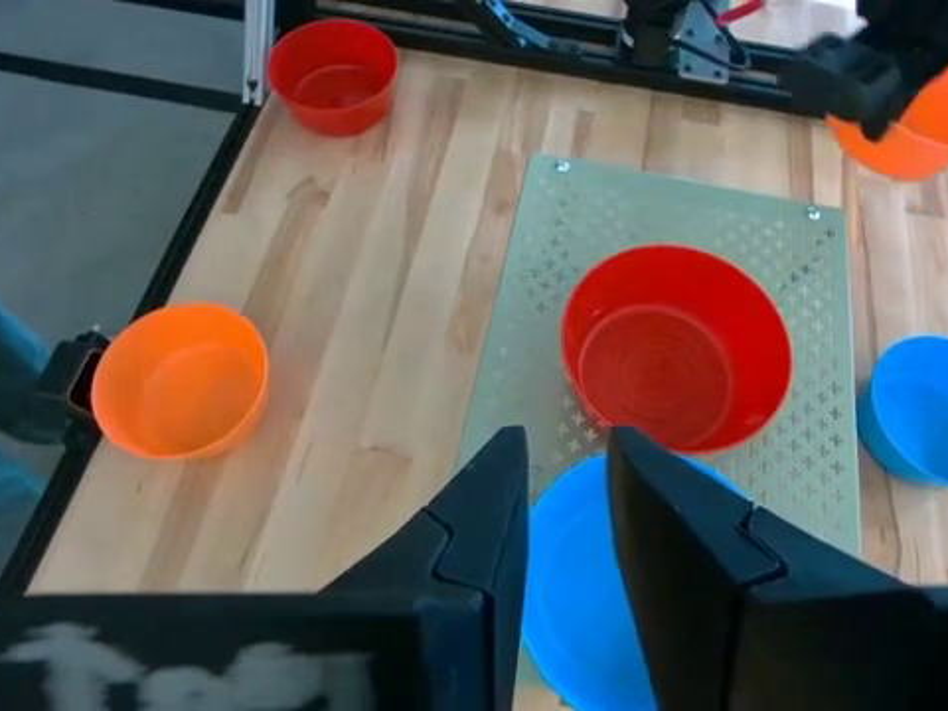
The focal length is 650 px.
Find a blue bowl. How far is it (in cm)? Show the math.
Pixel: (947, 433)
Opposite edges: (946, 338), (946, 484)
Span in the image = 484 - 338 = 146 px
Real span ≈ 11.3 cm
Distance = focal length × real span / span in the image = 650 × 11.3 / 146 = 50.3 cm
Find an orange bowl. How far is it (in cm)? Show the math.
Pixel: (182, 368)
Opposite edges: (179, 305), (179, 457)
Span in the image = 457 - 305 = 152 px
Real span ≈ 11.2 cm
Distance = focal length × real span / span in the image = 650 × 11.2 / 152 = 47.9 cm
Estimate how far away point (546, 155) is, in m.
0.614
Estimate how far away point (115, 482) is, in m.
0.459
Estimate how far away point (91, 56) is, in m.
1.741
